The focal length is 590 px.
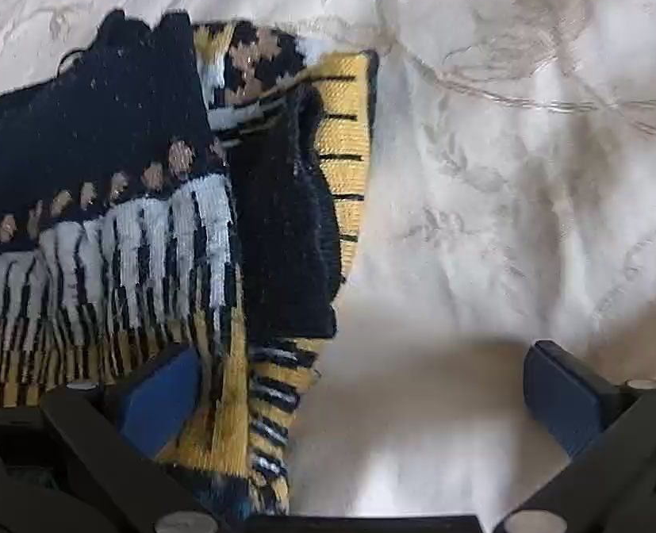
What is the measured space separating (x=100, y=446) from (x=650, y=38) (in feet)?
0.536

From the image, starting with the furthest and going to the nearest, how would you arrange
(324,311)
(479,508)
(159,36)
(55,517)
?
(159,36) > (324,311) > (479,508) > (55,517)

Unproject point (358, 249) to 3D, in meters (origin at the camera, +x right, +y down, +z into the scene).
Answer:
(0.008, -0.005, 0.165)

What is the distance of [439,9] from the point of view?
178mm

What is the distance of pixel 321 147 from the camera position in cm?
16.0

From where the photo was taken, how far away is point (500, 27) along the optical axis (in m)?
0.165

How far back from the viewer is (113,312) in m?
0.182

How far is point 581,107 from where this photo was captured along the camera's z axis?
5.70 inches

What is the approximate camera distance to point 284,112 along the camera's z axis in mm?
168

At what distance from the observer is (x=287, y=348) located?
0.507 ft

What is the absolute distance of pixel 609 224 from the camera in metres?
0.132

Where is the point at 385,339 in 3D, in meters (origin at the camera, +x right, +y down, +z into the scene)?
(0.015, 0.019, 0.152)

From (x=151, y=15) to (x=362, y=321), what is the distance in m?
0.189

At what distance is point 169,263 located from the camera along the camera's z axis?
174mm

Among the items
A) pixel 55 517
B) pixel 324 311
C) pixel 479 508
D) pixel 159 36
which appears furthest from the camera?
pixel 159 36

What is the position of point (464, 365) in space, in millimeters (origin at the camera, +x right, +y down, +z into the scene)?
(33, 24, 139)

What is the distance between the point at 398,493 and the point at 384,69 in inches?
4.99

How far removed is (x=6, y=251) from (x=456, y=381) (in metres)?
0.188

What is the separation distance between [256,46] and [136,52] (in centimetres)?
5.7

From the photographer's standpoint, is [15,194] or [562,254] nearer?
[562,254]

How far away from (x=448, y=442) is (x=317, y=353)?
0.141 ft

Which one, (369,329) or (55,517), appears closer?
(55,517)

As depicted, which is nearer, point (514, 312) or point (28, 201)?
point (514, 312)
